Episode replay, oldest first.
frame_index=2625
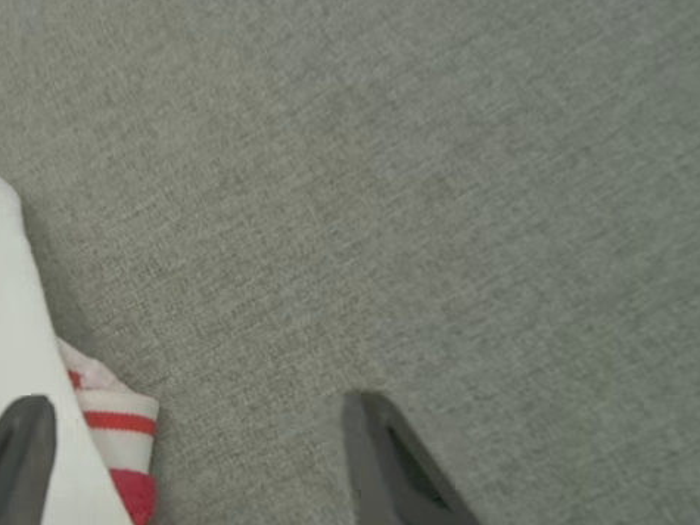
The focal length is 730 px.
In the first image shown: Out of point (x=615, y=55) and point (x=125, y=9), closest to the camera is point (x=615, y=55).
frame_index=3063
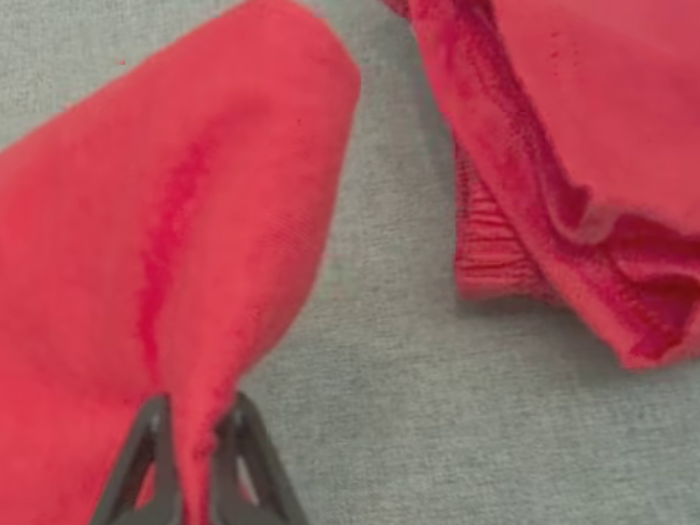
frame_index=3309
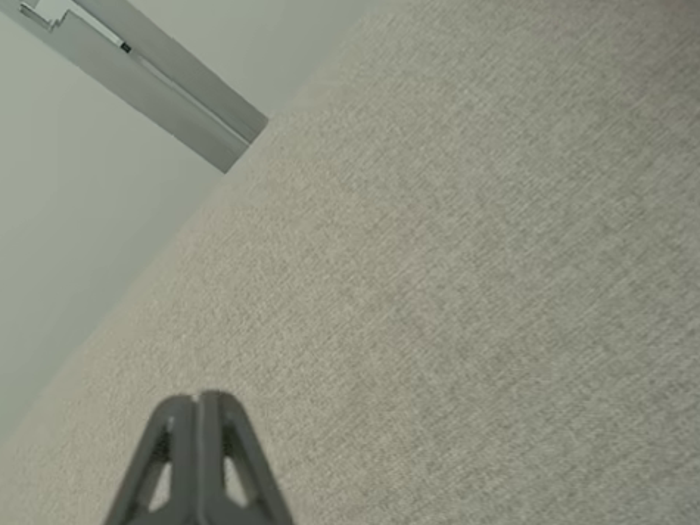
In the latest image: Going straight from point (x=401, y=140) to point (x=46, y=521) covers 260mm.
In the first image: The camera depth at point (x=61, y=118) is 196mm.
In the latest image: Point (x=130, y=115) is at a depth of 725mm.
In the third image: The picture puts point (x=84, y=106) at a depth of 706mm.
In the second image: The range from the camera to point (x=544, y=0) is 188mm.
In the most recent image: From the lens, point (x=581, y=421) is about 191mm away.
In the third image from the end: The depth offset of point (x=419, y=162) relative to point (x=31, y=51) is -50mm.
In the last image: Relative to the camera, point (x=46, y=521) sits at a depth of 352mm.
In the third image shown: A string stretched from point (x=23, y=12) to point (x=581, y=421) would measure 639mm.
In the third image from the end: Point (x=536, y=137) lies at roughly 163mm from the camera.
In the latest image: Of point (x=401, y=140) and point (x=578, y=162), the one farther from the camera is point (x=401, y=140).
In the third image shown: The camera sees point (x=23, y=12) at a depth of 648mm.
